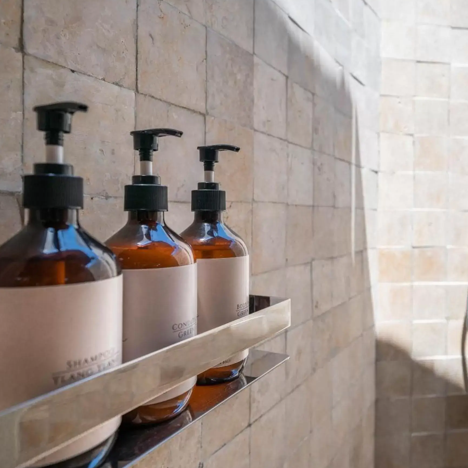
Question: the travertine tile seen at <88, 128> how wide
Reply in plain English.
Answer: The width across the travertine tile seen at <88, 128> works out to 11.1 cm.

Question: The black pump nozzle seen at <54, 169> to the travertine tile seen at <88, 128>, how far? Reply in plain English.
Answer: The direct distance between the black pump nozzle seen at <54, 169> and the travertine tile seen at <88, 128> works out to 14.6 cm.

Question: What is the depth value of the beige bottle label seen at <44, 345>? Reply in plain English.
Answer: Measured from the camera, the beige bottle label seen at <44, 345> is 29.0 cm away.

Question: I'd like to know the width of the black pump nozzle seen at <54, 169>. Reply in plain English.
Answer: The span of the black pump nozzle seen at <54, 169> from edge to edge is 2.9 cm.

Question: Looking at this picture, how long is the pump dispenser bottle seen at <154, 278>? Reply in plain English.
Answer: The length of the pump dispenser bottle seen at <154, 278> is about 21.3 cm.

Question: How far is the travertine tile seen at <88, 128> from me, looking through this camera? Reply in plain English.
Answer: The estimated depth of the travertine tile seen at <88, 128> from the camera is 44.7 cm.

